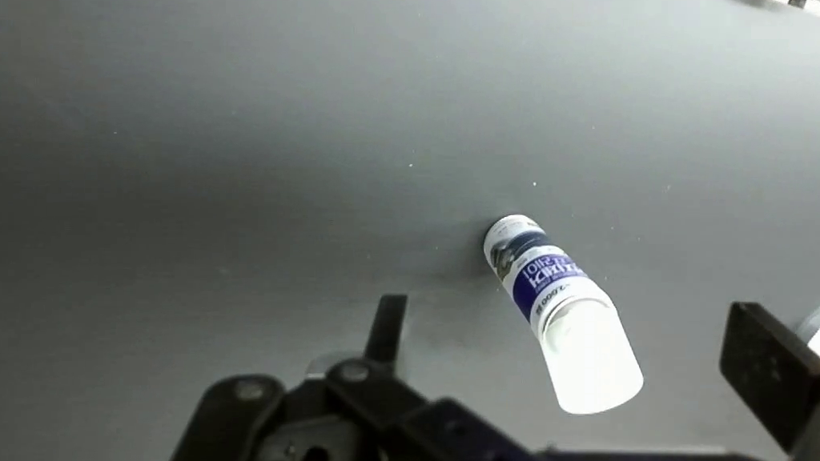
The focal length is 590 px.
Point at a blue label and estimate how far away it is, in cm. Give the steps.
Pixel: (550, 267)
Edge pixels: (515, 302), (570, 258)
Size in the image = √((570 - 515)² + (302 - 258)²) = 70 px
Actual size ≈ 5.7 cm
Distance from the camera = focal length × actual size / size in the image = 590 × 5.7 / 70 = 48.0 cm
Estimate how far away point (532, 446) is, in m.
0.71
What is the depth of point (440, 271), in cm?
58.2
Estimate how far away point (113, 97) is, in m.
0.45
